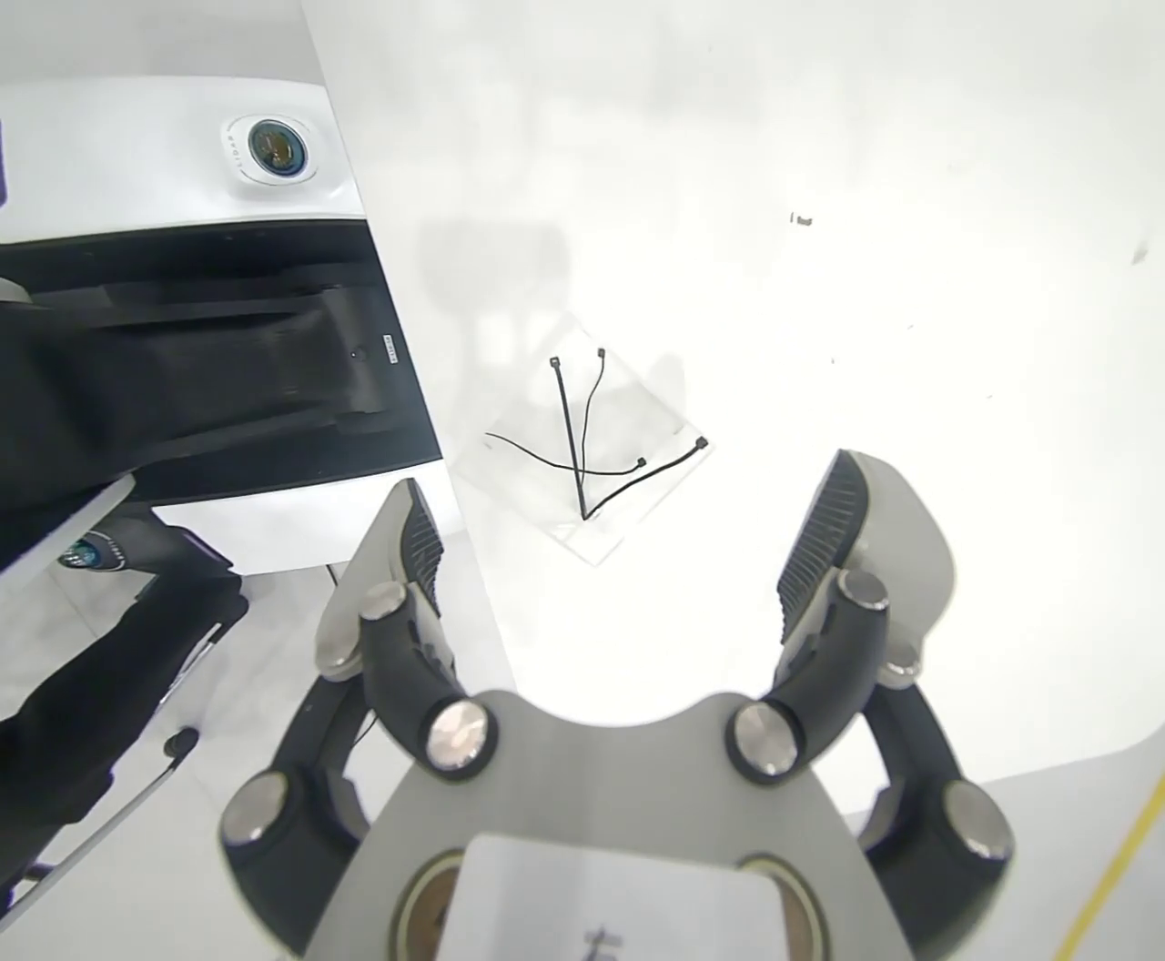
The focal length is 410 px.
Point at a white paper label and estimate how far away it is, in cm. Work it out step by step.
Location: (523, 899)
Edge pixels: (453, 897), (779, 897)
Apparent size = 779 - 453 = 326 px
Real size ≈ 3.5 cm
Depth = focal length * real size / apparent size = 410 * 3.5 / 326 = 4.4 cm
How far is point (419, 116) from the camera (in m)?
0.177
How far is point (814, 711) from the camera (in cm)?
6.3
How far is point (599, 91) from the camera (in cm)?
18.2
